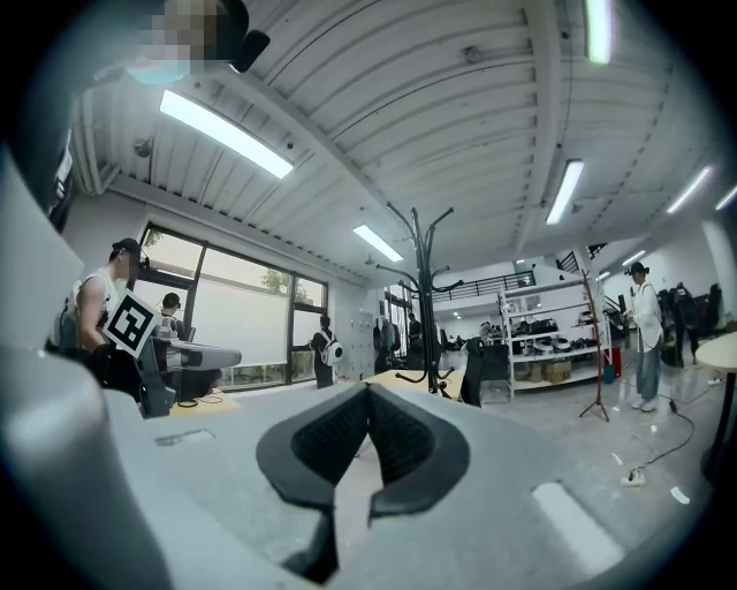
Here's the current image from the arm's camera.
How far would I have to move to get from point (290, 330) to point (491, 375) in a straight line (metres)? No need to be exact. Close to 3.5 m.
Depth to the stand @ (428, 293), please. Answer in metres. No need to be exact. It's about 0.6 m away.
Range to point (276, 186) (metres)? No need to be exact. Somewhere near 1.7 m.
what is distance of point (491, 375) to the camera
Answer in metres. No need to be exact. 2.2 m or so.
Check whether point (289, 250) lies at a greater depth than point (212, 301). Yes.
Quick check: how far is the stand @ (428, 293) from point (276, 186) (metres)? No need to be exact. Approximately 2.1 m.
